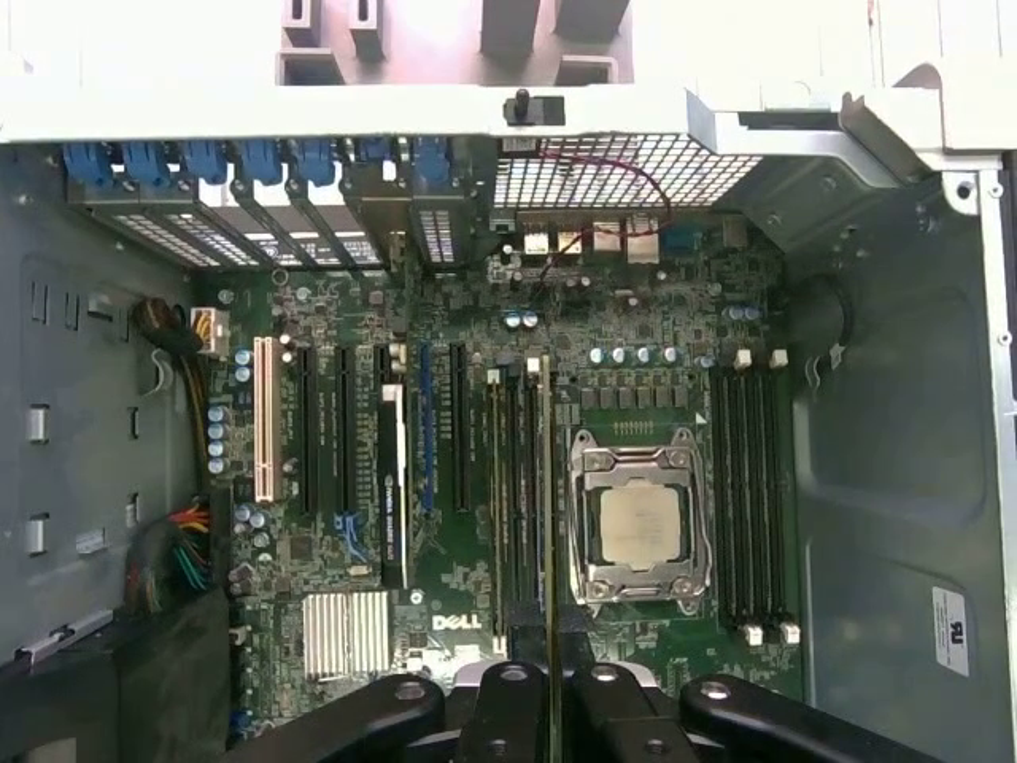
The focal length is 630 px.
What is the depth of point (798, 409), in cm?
35.2
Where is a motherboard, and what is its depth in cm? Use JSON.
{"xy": [407, 414], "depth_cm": 27.3}
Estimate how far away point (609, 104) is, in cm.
20.1
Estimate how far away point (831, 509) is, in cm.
32.1
